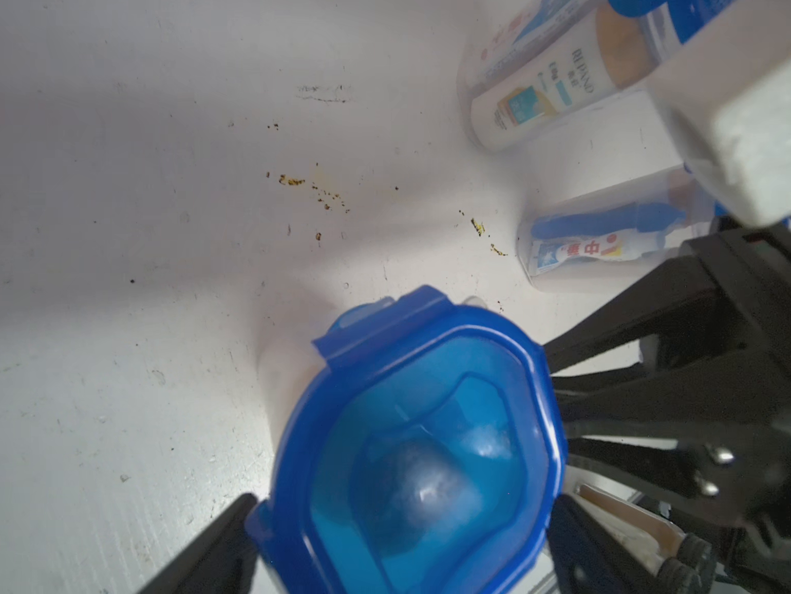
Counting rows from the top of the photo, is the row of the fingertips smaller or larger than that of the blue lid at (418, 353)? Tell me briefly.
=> The row number is larger for the fingertips.
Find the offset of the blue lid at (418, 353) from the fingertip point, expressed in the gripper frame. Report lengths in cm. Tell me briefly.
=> About 0.7 cm to the right, 4.1 cm up and 0.8 cm forward.
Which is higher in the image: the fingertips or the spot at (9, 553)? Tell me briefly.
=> The fingertips are higher in the image.
